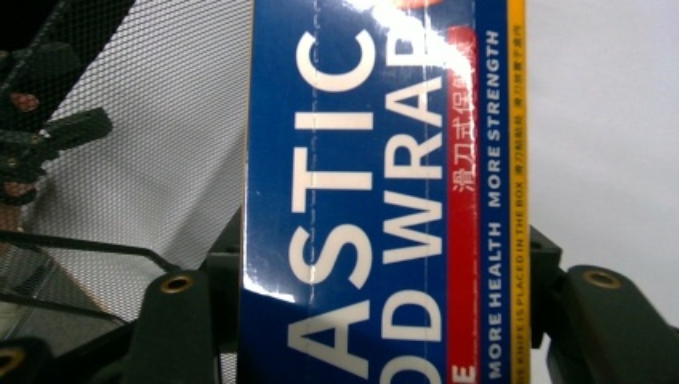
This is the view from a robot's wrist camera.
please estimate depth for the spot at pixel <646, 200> roughly 22.5 cm
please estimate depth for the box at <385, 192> roughly 6.6 cm
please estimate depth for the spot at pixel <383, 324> roughly 6.5 cm
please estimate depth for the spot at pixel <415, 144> roughly 6.6 cm
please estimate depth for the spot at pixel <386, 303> roughly 6.5 cm
